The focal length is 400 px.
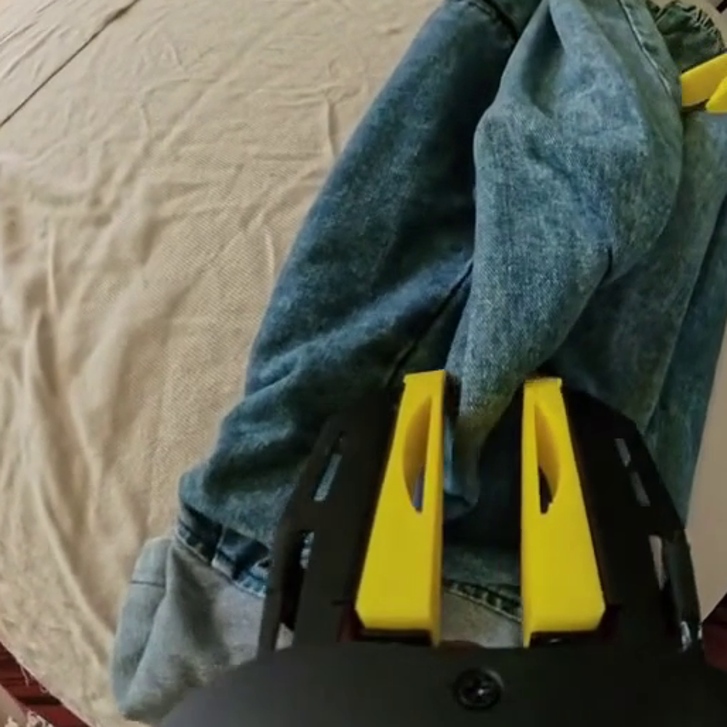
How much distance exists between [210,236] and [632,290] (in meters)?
0.296

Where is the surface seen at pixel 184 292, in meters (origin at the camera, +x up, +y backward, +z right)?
(0.048, -0.267, -0.125)

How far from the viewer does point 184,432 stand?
254mm

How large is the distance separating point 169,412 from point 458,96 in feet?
0.950

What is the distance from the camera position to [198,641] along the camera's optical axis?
7.30 inches

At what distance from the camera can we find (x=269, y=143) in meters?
0.287

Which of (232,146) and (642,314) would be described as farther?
(232,146)

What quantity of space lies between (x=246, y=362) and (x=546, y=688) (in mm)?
246

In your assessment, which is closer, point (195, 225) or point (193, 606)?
point (193, 606)

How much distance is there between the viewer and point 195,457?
0.822 ft

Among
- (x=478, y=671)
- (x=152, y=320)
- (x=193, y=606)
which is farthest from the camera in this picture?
(x=152, y=320)

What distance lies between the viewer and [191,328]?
0.865 ft

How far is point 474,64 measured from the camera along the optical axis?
0.249 m

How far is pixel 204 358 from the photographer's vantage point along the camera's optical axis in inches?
10.26

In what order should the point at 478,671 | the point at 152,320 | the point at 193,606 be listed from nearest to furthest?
the point at 478,671 → the point at 193,606 → the point at 152,320

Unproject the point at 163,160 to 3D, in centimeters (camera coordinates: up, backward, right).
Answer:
(15.6, -28.4, -16.8)

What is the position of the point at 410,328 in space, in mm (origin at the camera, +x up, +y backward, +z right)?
(20, -222, 26)

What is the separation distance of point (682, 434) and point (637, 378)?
6.8cm

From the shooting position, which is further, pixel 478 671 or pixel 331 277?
pixel 331 277

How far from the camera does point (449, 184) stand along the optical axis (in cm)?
24.2

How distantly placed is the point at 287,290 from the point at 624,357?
21.8cm

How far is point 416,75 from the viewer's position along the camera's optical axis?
0.789 ft

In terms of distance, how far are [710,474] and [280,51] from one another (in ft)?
1.774
